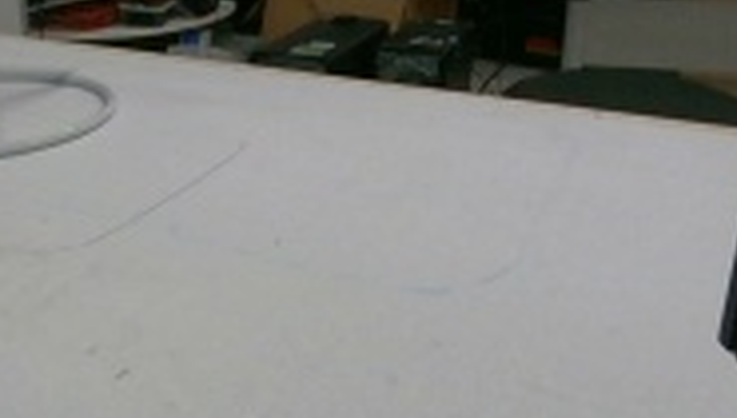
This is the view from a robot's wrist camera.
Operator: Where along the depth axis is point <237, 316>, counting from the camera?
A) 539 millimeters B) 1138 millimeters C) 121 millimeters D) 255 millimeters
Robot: D
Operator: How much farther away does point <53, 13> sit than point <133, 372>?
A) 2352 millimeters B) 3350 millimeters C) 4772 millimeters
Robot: A
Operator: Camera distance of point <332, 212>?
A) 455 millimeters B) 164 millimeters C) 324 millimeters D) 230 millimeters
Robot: C
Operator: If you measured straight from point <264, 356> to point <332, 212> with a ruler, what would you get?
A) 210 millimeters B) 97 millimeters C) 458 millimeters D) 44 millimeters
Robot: B
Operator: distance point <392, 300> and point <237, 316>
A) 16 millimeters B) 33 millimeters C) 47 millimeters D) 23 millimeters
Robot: C
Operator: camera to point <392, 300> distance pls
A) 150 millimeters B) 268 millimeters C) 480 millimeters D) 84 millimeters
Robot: B
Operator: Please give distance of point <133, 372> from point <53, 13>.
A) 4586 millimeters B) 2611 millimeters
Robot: B
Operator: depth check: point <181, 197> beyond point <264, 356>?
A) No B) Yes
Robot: B
